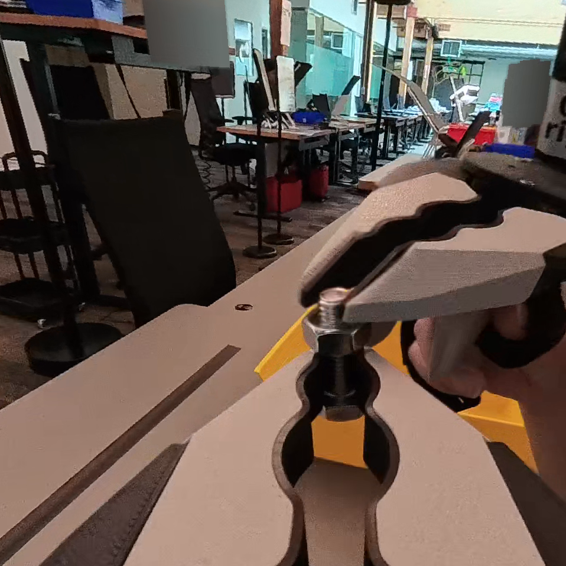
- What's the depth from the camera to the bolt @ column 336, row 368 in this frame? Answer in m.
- About 0.127 m
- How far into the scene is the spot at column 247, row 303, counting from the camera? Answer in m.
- About 0.992 m
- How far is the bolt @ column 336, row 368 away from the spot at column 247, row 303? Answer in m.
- About 0.870 m
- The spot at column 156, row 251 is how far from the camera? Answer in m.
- About 1.079 m
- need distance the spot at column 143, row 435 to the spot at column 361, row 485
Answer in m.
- About 0.253 m
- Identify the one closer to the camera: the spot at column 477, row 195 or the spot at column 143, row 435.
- The spot at column 477, row 195
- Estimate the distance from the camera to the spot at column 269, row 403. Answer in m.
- About 0.105 m
